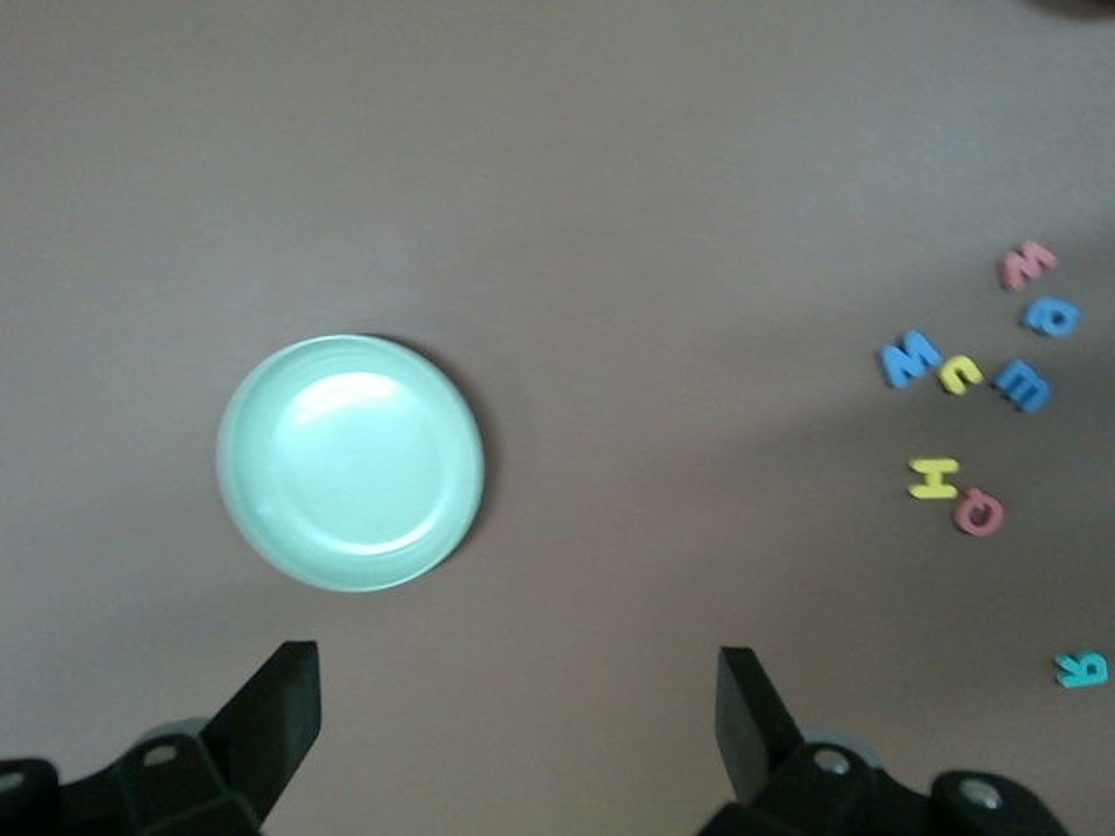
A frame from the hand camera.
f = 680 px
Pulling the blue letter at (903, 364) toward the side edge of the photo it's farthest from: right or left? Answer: Left.
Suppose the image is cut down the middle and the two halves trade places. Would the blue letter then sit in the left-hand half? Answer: Yes.
